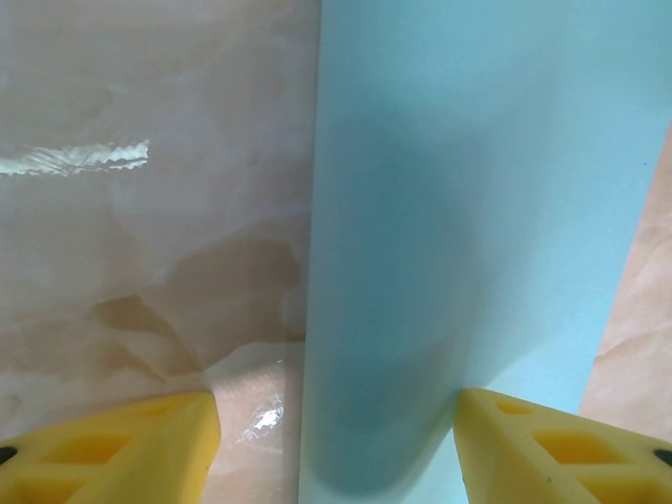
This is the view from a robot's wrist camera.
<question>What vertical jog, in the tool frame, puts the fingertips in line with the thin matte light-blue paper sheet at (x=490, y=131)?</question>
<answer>Up 5.9 cm</answer>
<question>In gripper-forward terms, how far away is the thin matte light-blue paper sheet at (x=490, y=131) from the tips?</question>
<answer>1.3 cm</answer>
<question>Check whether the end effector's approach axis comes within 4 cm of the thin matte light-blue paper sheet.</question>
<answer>No</answer>
